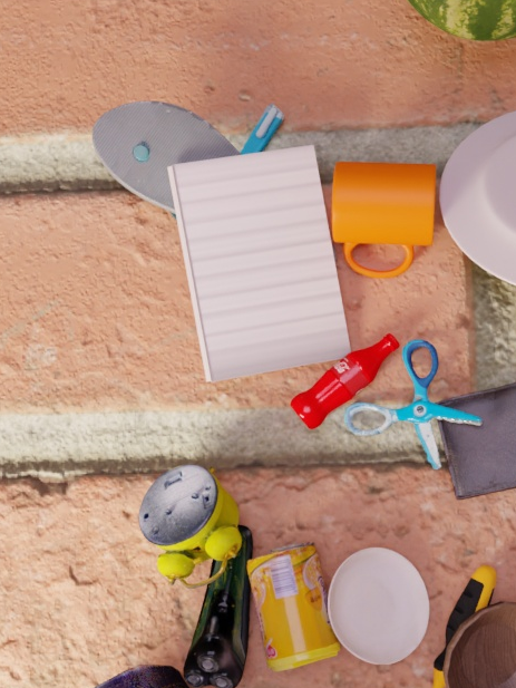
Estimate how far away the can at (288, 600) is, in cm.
93.0
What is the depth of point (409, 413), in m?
0.970
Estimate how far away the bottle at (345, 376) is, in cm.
98.2
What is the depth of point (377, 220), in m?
0.958
